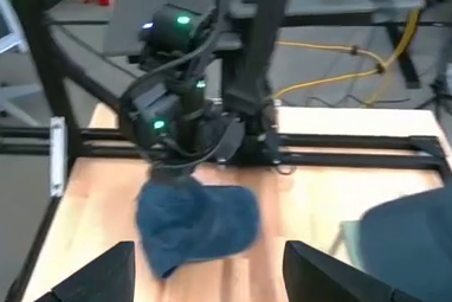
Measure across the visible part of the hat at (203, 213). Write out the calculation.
Actual size ≈ 21.8 cm
Endpoints: (139, 235), (255, 197)
Apparent size = sqrt((255 - 139)^2 + (235 - 197)^2) = 122 px
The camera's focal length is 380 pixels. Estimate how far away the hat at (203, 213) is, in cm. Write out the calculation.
Distance from the camera = focal length * actual size / apparent size = 380 * 21.8 / 122 = 67.9 cm
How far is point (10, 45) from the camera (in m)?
1.847
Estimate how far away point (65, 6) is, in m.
3.199
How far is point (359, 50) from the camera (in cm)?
259.5
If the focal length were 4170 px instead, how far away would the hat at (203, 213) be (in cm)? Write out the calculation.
Distance from the camera = focal length * actual size / apparent size = 4170 * 21.8 / 122 = 745.1 cm
